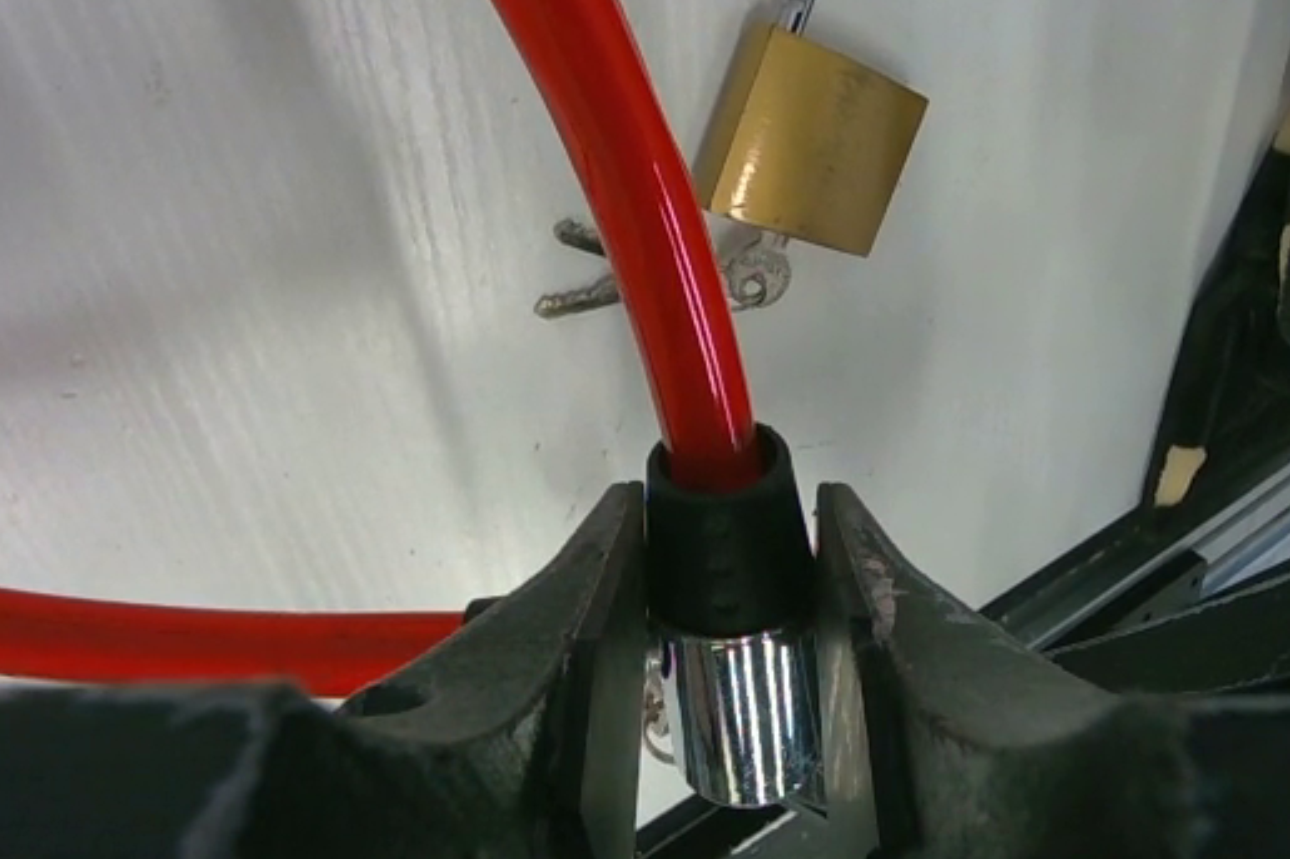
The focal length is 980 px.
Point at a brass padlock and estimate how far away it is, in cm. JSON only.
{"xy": [812, 133], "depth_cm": 23.3}
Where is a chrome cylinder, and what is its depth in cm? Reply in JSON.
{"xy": [740, 692], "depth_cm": 13.4}
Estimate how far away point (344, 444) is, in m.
0.215
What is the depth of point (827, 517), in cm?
12.5
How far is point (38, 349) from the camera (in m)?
0.173
